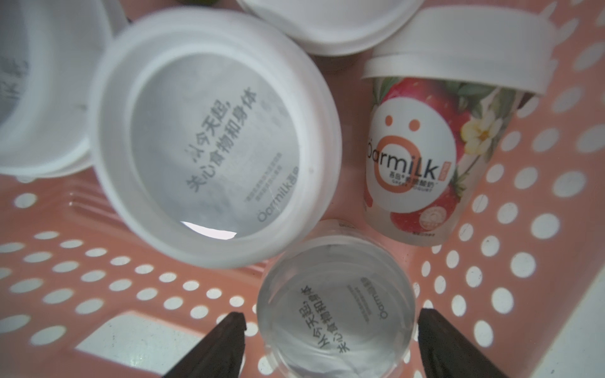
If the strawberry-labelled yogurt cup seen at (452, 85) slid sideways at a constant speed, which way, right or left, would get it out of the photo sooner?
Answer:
right
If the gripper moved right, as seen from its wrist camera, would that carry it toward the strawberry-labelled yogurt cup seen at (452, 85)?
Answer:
yes
